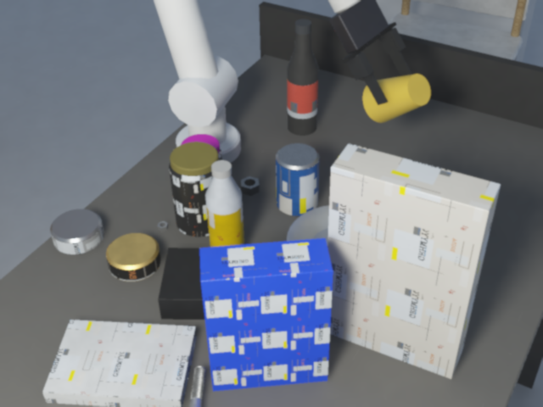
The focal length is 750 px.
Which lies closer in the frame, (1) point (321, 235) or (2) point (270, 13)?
(1) point (321, 235)

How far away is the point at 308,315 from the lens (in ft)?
3.10

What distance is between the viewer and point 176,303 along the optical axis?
1.10m

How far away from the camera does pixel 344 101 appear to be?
159.1 centimetres

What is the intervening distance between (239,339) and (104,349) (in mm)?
219

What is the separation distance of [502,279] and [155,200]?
612 millimetres

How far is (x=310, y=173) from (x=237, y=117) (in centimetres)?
35.6

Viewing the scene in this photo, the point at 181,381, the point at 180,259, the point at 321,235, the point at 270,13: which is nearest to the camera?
the point at 181,381

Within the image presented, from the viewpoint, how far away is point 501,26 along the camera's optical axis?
107.38 inches

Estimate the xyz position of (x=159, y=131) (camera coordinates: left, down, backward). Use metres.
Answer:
(0.435, -0.281, -2.882)

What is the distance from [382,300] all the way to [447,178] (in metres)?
0.21

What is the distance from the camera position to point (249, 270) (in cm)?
90.0

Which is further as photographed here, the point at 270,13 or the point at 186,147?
the point at 270,13

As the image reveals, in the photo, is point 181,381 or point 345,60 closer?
point 181,381

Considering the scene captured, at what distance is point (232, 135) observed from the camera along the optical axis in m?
1.44

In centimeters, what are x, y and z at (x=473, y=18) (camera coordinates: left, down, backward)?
(-74.8, -68.8, -276.5)

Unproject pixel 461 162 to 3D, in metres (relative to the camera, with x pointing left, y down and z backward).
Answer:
(-0.361, -0.078, -1.418)

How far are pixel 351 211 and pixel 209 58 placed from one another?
50.9 centimetres

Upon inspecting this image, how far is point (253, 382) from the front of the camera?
1.02 metres

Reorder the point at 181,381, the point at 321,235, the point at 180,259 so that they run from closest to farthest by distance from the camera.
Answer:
1. the point at 181,381
2. the point at 180,259
3. the point at 321,235

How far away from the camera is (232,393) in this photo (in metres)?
1.02

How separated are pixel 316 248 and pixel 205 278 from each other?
144 mm

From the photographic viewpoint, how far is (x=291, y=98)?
1.45m
